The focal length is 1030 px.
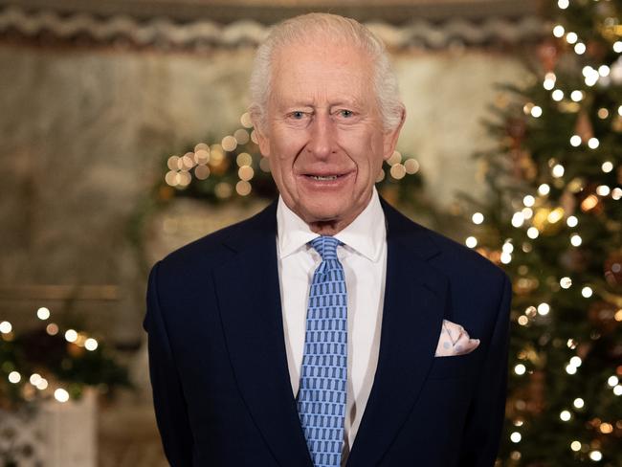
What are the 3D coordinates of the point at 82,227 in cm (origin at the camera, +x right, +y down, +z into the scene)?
(-190, -5, 859)

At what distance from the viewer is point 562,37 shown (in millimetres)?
4582

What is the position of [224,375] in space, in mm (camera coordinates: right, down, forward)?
(-172, 282, 2049)

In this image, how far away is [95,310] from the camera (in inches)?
332

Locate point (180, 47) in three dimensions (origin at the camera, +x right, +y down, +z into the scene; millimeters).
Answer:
(-1088, -1550, 8594)

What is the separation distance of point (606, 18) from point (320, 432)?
2813mm

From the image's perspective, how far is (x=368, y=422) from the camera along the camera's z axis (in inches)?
78.4

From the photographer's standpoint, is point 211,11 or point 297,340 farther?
point 211,11

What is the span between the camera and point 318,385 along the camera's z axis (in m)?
2.04

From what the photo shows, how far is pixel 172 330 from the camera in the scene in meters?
2.14

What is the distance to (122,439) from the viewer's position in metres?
6.94

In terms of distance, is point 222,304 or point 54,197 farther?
point 54,197

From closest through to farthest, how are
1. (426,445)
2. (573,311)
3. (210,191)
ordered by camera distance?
1. (426,445)
2. (573,311)
3. (210,191)

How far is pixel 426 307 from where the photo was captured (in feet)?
6.87

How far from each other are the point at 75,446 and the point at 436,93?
470 centimetres

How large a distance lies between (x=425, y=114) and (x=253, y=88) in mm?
6560

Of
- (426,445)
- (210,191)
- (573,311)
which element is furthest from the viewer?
(210,191)

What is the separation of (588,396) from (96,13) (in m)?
5.66

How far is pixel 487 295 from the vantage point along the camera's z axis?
7.09 ft

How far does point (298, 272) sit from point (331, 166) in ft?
0.86

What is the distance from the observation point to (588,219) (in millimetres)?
4203

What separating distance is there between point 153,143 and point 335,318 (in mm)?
6721

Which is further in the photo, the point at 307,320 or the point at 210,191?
the point at 210,191
